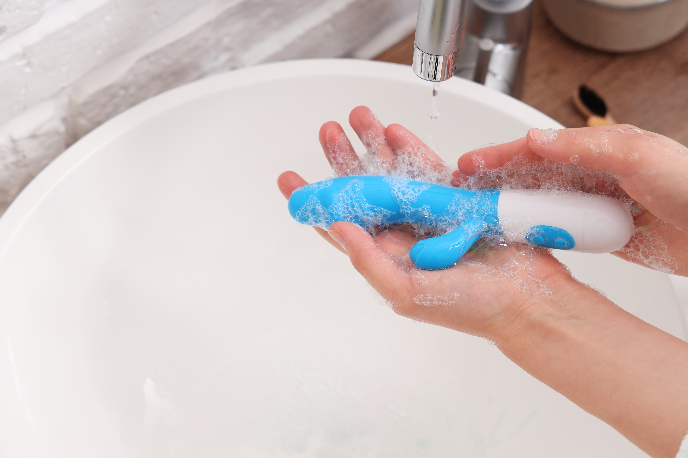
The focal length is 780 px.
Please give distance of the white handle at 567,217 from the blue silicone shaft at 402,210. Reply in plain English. About 3.4 in.
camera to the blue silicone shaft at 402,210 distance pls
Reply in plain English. Somewhere near 16.7 in.
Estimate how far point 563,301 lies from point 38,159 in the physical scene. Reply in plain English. roughly 13.3 in
